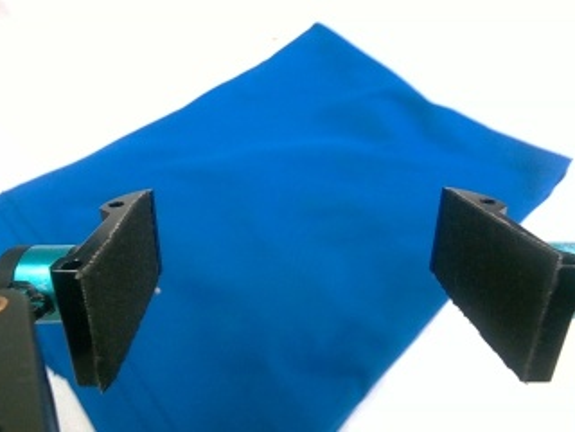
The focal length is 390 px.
which one closer to camera, pixel <336, 126> or pixel <150, 396>? pixel <150, 396>
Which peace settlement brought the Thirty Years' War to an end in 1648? The Peace of Westphalia brought the Thirty Years' War to an end.
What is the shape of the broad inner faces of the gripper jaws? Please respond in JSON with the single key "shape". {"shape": "rectangular"}
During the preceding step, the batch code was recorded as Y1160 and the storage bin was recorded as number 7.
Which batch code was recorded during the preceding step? The batch code recorded was Y1160.
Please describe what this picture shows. The picture shows a blue cloth spread out on a white surface, with the two black jaws of a gripper visible at the left and right sides.
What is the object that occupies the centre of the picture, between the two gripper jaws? A blue cloth
